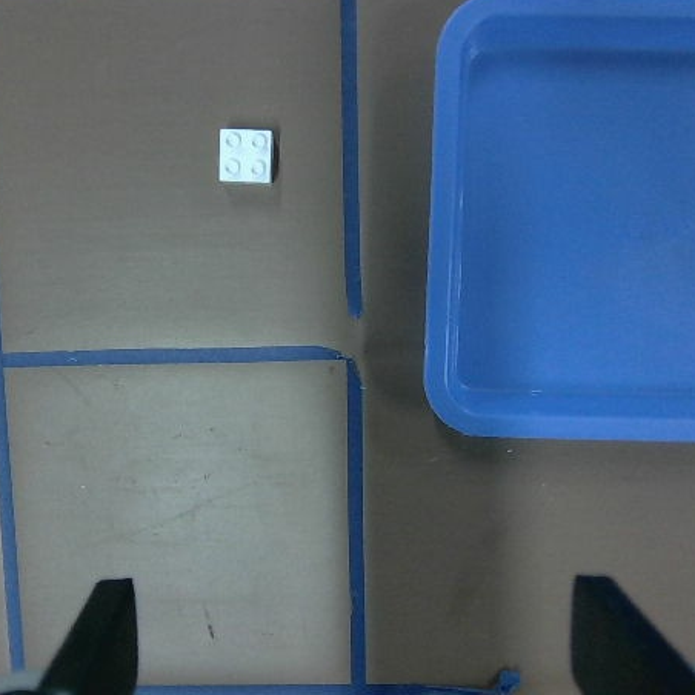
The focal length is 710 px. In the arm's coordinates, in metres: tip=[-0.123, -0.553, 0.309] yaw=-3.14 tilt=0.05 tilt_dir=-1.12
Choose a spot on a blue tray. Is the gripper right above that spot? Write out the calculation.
Blue tray: at (611, 249)
Spot straight below the gripper: (335, 382)
Gap right in the picture ≈ 0.178 m
Gap up in the picture ≈ 0.085 m
Picture right, in the arm's axes = (cos(yaw), sin(yaw)) = (cos(-3.14), sin(-3.14)) = (-1.000, -0.002)
Picture up, in the arm's axes = (-sin(yaw), cos(yaw)) = (0.002, -1.000)
Move = gap right × picture right + gap up × picture up = 0.178 × (-1.000, -0.002) + 0.085 × (0.002, -1.000) = (-0.178, -0.085) m
New position = tip + move = (-0.123, -0.553) + (-0.178, -0.085) = (-0.301, -0.638) m
Distance to move = √((-0.178)² + (-0.085)²) = 0.197 m
Lined up (within 0.02 m)? 0.197 ≥ 0.02, so no
